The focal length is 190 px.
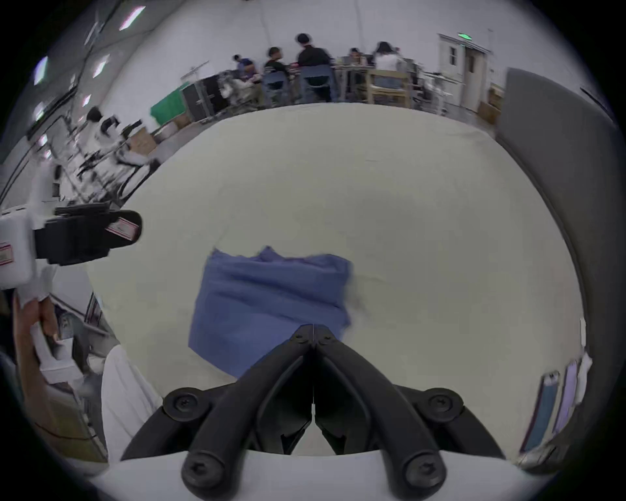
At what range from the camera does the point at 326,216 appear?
35.3cm

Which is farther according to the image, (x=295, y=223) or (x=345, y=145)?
(x=345, y=145)

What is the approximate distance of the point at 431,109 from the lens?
2461 millimetres

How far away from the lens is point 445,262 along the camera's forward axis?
10.31 inches

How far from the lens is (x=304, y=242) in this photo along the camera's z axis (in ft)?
1.058

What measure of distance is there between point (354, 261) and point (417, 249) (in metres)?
0.114

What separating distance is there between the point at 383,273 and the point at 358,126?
651mm

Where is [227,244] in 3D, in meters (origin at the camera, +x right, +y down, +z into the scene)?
(-0.171, -0.013, 0.347)

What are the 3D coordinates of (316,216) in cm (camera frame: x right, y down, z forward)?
(0.8, -6.8, 35.6)

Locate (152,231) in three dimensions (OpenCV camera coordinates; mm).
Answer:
(-497, -61, 436)

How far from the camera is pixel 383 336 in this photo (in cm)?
21.7

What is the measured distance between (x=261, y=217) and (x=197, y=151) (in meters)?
0.798

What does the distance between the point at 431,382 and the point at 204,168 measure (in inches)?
34.51

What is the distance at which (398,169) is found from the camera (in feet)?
1.387

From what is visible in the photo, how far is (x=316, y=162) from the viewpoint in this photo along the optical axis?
478 millimetres

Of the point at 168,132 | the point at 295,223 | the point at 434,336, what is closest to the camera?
the point at 434,336

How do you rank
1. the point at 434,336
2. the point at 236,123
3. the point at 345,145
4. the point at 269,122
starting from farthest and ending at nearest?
the point at 236,123
the point at 269,122
the point at 345,145
the point at 434,336

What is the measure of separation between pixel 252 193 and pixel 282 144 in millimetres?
282

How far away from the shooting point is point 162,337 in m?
0.243

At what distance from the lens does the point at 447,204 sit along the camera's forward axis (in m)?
0.334

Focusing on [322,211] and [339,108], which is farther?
[339,108]

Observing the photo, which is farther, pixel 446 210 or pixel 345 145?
pixel 345 145

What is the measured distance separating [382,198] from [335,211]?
0.108 m
